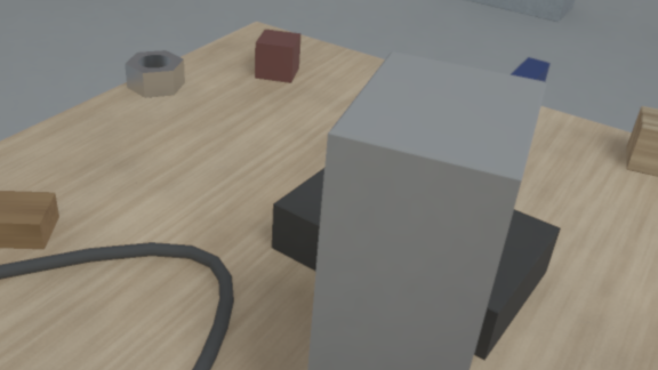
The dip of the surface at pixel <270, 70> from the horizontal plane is 90°.
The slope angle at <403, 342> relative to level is 90°.
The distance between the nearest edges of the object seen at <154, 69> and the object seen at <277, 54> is 0.05 m.
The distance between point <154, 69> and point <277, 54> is 0.08 m.
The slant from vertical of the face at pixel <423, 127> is 90°.
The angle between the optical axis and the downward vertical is 56°.
